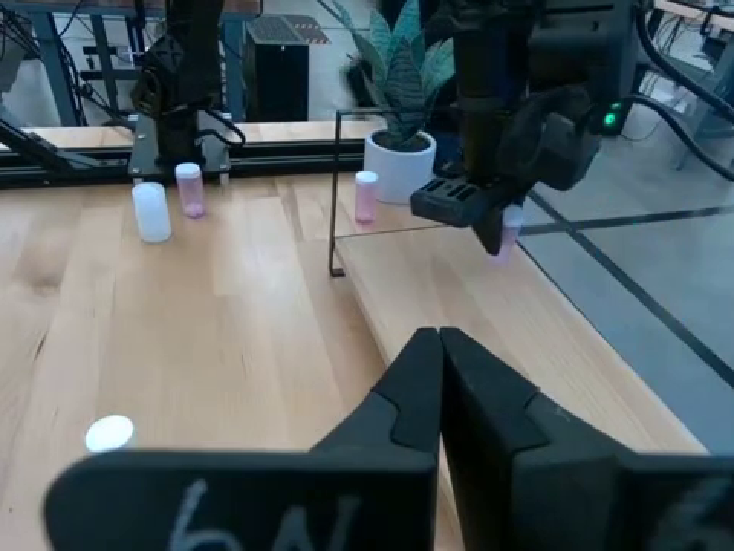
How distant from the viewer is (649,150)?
335.6 centimetres

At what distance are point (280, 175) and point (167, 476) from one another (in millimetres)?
720

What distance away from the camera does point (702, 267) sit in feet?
7.357

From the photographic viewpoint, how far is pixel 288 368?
1.440 ft

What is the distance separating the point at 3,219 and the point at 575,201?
261.5 cm

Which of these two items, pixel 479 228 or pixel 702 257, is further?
pixel 702 257

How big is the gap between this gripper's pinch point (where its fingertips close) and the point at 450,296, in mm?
362

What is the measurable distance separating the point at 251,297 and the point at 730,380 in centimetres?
185.8

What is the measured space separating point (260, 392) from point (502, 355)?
204mm

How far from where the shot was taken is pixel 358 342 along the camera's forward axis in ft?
1.543

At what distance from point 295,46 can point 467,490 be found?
3.003 metres

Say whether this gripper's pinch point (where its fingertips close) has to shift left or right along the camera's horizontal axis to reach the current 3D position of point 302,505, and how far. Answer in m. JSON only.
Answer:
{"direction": "left", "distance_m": 0.019}

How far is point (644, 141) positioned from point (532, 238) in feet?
6.198

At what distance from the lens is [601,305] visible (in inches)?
76.81

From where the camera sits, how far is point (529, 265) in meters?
0.515

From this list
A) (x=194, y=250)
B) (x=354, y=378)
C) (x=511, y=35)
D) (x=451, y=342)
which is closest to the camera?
(x=451, y=342)

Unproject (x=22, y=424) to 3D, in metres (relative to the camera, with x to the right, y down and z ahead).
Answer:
(-0.257, 0.111, 0.375)

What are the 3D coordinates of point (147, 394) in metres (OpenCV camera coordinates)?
(-0.178, 0.096, 0.407)

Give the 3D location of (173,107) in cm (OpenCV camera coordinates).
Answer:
(-23.7, -20.6, 61.0)

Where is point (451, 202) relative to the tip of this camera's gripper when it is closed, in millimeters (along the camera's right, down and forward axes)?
(52, -74, 272)

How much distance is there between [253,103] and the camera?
9.418ft

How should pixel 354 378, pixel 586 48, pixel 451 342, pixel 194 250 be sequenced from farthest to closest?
pixel 194 250, pixel 354 378, pixel 586 48, pixel 451 342

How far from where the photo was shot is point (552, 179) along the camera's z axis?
0.385 metres

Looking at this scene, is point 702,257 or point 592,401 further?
point 702,257

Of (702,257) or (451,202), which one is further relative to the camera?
(702,257)

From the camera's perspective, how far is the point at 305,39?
9.552ft

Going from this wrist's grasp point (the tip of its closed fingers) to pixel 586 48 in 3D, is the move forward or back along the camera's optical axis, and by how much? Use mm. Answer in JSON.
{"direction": "forward", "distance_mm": 214}
